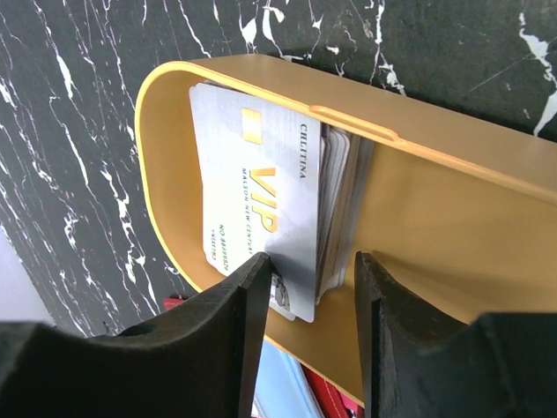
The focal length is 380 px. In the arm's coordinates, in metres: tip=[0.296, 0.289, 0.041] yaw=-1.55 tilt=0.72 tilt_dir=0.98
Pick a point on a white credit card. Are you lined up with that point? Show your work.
White credit card: at (256, 138)
Where the gripper would land if lowered vertically: (311, 260)
Offset right in the image ≈ -0.013 m
Offset up in the image ≈ 0.048 m
Image right, in the arm's axes = (cos(yaw), sin(yaw)) = (cos(-1.55), sin(-1.55)) = (0.021, -1.000)
Image up, in the arm's axes = (-sin(yaw), cos(yaw)) = (1.000, 0.021)
Move = offset right × image right + offset up × image up = -0.013 × (0.021, -1.000) + 0.048 × (1.000, 0.021) = (0.048, 0.014) m
New position = tip + move = (0.296, 0.289) + (0.048, 0.014) = (0.344, 0.303) m
Length of the move = √(0.048² + 0.014²) = 0.050 m
Lined up (within 0.02 m)? 0.050 ≥ 0.02, so no
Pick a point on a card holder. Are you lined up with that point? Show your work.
Card holder: at (510, 224)
Where the gripper would land if lowered vertically: (311, 260)
Offset right in the image ≈ 0.064 m
Offset up in the image ≈ 0.026 m
Image right, in the arm's axes = (cos(yaw), sin(yaw)) = (cos(-1.55), sin(-1.55)) = (0.021, -1.000)
Image up, in the arm's axes = (-sin(yaw), cos(yaw)) = (1.000, 0.021)
Move = offset right × image right + offset up × image up = 0.064 × (0.021, -1.000) + 0.026 × (1.000, 0.021) = (0.027, -0.063) m
New position = tip + move = (0.296, 0.289) + (0.027, -0.063) = (0.323, 0.226) m
Length of the move = √(0.027² + (-0.063)²) = 0.069 m
Lined up (within 0.02 m)? 0.069 ≥ 0.02, so no
